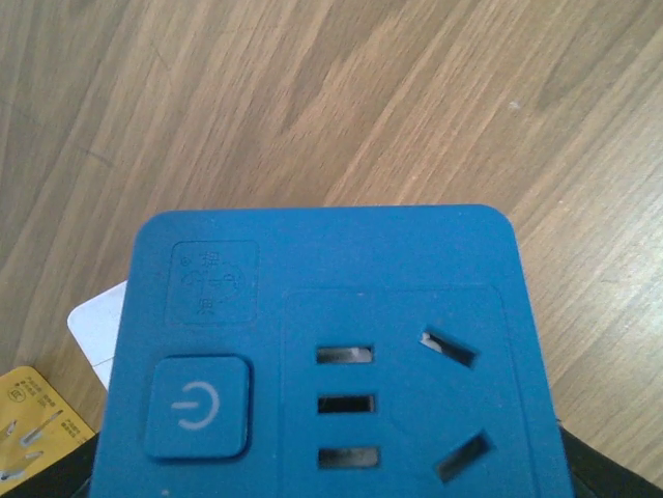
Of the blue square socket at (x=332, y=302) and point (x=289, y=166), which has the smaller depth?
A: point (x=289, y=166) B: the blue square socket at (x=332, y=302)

B: the blue square socket at (x=332, y=302)

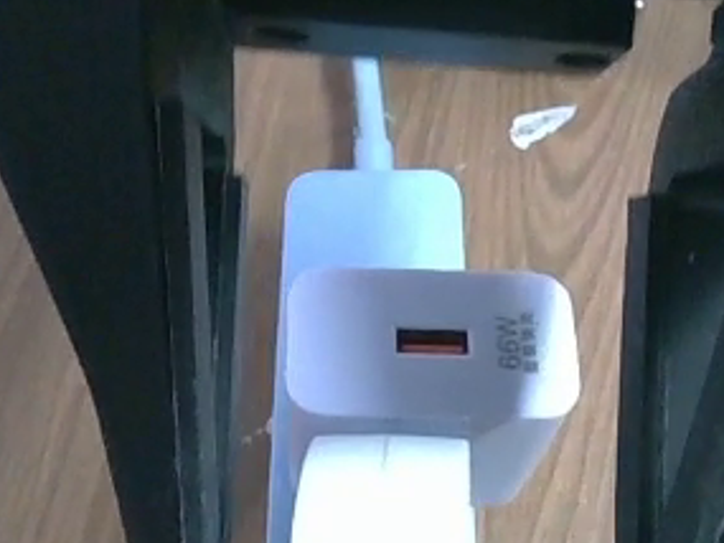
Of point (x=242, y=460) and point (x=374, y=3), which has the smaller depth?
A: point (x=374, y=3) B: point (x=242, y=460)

A: point (x=374, y=3)

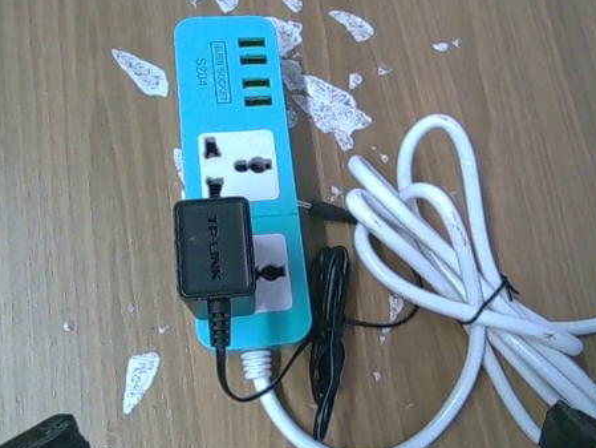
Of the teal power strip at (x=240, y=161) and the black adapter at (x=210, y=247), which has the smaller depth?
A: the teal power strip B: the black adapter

B: the black adapter

